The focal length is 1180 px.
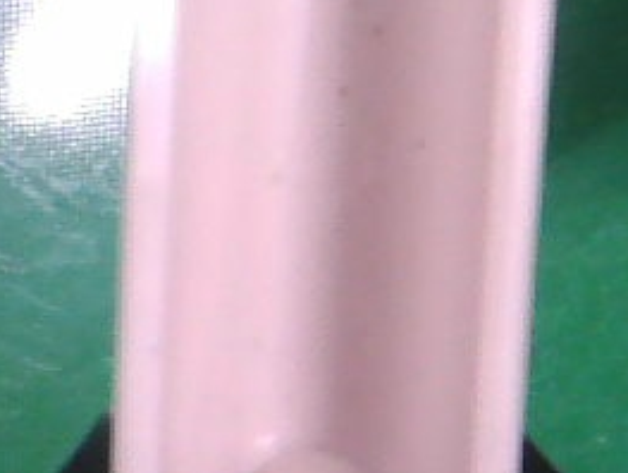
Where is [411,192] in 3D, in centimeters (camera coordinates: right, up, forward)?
(0.8, 0.4, 10.2)

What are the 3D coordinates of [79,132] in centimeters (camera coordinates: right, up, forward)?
(-3.7, 1.6, 18.7)

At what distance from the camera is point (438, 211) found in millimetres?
101

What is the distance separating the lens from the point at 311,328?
0.106m

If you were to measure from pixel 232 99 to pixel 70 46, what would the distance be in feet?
0.284

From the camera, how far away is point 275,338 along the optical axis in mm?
105

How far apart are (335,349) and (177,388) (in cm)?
1.6

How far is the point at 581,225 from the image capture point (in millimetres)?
188

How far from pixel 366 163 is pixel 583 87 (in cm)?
8.5

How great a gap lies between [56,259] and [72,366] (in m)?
0.022

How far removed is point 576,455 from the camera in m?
0.208

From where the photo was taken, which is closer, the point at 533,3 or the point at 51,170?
the point at 533,3

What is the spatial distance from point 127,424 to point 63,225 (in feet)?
0.347

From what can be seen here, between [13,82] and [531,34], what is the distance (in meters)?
0.112

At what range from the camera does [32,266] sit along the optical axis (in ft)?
0.655

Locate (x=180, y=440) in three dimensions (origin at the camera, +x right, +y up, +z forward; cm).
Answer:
(-1.1, -1.7, 9.7)

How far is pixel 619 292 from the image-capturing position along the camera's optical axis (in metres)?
0.193

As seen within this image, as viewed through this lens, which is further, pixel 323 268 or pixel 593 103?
pixel 593 103

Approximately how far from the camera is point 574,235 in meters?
0.189

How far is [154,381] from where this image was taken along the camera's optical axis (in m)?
0.094

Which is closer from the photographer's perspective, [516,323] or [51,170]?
[516,323]
